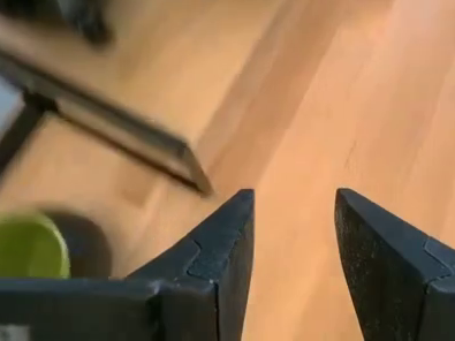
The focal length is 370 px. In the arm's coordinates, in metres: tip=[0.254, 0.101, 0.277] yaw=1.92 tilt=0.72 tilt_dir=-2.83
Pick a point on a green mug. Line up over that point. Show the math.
Green mug: pixel (14, 249)
Going straight down, the gripper lands at: (260, 259)
Offset right in the image ~ -0.206 m
Offset up in the image ~ 0.003 m
Image right, in the arm's axes = (cos(yaw), sin(yaw)) = (cos(1.92), sin(1.92)) = (-0.342, 0.940)
Image up, in the arm's axes = (-sin(yaw), cos(yaw)) = (-0.940, -0.342)
Move = offset right * image right + offset up * image up = -0.206 * (-0.342, 0.940) + 0.003 * (-0.940, -0.342) = (0.068, -0.195) m
Target = tip + move = (0.254, 0.101) + (0.068, -0.195) = (0.322, -0.094) m
Distance to move = sqrt(0.068**2 + (-0.195)**2) = 0.207 m
Lined up before the move (within 0.02 m)? 0.207 >= 0.02, so no
